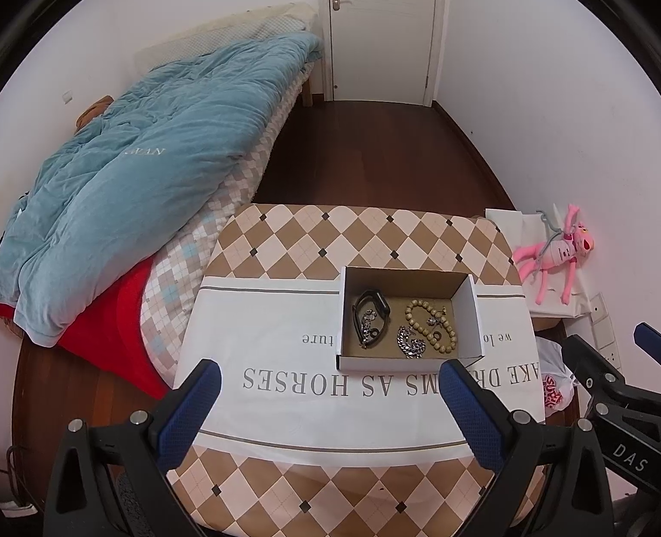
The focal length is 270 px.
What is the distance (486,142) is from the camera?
122.7 centimetres

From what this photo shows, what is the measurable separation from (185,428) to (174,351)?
0.353 metres

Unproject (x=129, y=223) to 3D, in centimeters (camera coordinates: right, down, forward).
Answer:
(-32.3, -7.7, 33.0)

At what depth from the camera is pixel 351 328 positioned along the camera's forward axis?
1.187ft

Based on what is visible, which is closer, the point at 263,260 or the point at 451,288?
the point at 451,288

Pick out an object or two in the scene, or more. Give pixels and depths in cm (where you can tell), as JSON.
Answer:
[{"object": "wooden bead bracelet", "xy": [429, 325]}, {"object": "blue quilt", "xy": [154, 164], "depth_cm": 36.8}, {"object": "silver chain", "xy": [410, 347]}, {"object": "black watch", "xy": [381, 303], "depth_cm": 34.9}, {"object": "pink plush toy", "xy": [554, 259], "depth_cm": 65.2}, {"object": "brown checked cover", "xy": [348, 233], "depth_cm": 46.4}]

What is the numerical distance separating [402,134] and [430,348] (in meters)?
1.639

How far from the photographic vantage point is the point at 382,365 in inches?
11.63

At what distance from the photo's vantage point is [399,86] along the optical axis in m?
1.786

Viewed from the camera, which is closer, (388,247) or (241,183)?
(388,247)

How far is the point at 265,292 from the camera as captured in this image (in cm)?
40.1

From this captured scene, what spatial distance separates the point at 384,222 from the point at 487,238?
0.214m

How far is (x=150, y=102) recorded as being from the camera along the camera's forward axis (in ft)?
2.811

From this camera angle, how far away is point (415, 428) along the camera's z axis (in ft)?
0.920

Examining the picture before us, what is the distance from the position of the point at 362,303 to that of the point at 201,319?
25.2cm

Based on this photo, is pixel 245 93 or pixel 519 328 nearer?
pixel 519 328

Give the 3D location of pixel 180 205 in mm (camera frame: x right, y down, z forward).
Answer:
(-266, -115, 407)

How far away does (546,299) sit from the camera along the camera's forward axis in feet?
2.091
